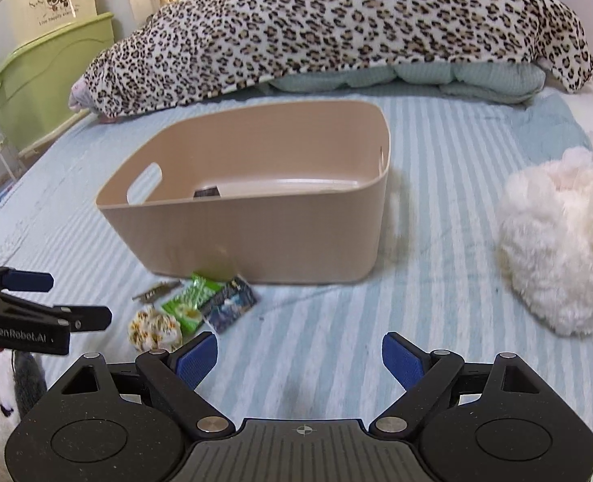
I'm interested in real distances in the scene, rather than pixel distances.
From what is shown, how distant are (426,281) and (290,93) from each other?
604mm

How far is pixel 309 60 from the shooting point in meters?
0.593

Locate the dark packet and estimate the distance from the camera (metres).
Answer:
[231, 302], 0.261 metres

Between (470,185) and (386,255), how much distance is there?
0.587 feet

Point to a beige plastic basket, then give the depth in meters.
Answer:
(265,234), 0.237 meters

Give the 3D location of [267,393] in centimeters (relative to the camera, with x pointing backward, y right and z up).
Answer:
(-22.0, -2.4, -12.1)

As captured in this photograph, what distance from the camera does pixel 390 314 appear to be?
251 millimetres

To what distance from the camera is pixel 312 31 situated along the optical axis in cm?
53.9

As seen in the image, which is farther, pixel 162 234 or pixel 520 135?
pixel 520 135

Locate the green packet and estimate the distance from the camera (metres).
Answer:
(192,300), 0.282 metres

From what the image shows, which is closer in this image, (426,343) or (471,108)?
(426,343)

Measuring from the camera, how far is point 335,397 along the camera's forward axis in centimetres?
20.9

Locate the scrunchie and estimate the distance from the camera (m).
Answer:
(154,331), 0.231 m

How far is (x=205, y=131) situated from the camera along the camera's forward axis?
394 mm

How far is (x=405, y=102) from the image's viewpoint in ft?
1.855

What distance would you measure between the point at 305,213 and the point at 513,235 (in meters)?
0.167

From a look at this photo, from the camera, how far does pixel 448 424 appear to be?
5.0 cm

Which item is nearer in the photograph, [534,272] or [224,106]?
[534,272]

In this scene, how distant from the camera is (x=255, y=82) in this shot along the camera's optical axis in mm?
664

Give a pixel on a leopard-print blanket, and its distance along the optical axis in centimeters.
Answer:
(338,35), 53.3 centimeters

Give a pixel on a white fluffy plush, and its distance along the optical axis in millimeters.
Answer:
(565, 242), 171 millimeters

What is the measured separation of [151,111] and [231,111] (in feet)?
2.014

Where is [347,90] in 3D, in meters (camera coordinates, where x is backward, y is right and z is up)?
(-0.658, 0.119, 0.366)
